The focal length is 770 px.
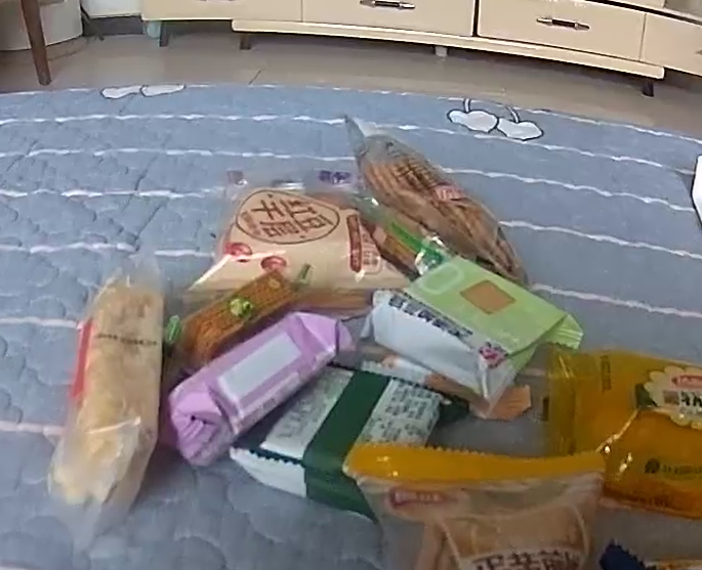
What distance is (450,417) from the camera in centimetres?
26.2

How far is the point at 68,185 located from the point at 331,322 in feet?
0.890

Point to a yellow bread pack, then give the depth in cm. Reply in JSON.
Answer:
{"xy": [696, 434], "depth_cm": 22.9}

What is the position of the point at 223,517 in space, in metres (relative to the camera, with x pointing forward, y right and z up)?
(0.233, -0.040, -0.073)

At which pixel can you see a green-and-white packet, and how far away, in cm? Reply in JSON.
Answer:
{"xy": [337, 434], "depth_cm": 23.7}

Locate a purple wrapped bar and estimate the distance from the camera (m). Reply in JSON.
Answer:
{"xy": [250, 385], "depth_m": 0.224}

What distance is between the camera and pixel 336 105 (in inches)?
22.34

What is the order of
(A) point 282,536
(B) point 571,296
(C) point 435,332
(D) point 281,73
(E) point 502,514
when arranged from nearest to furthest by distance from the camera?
(E) point 502,514
(A) point 282,536
(C) point 435,332
(B) point 571,296
(D) point 281,73

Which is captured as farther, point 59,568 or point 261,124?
point 261,124

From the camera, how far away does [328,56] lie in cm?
271.1

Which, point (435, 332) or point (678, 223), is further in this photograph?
point (678, 223)

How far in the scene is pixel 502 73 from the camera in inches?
104.55

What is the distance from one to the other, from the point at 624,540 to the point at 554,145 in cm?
35.3

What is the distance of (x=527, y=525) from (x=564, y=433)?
74 millimetres

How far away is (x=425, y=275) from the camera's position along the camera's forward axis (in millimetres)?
286

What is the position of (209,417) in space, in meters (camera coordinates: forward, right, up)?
(0.211, -0.040, -0.037)

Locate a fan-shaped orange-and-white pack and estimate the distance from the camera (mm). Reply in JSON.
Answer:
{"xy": [296, 239], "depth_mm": 315}

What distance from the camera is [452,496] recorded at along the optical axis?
0.196 metres

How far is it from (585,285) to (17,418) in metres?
0.266

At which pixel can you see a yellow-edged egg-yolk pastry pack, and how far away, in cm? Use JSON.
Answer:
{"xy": [491, 557], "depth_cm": 17.1}

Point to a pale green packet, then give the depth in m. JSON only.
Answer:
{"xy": [475, 318], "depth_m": 0.266}

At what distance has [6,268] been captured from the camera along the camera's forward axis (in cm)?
36.1

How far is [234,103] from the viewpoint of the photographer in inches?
22.32
